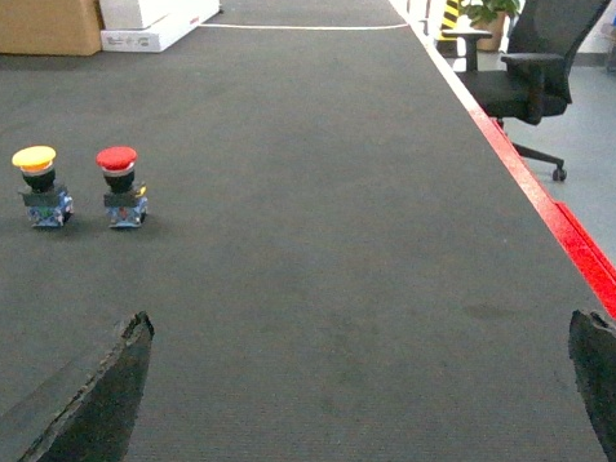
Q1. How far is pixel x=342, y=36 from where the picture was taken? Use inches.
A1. approx. 51.8 in

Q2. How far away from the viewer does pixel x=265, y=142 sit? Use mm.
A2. approx. 745 mm

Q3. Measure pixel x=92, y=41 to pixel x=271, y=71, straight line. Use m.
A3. approx. 0.416 m

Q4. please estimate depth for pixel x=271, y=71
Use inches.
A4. approx. 41.2 in

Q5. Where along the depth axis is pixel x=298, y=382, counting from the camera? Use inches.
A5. approx. 14.5 in

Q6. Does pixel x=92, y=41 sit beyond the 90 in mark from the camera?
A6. no

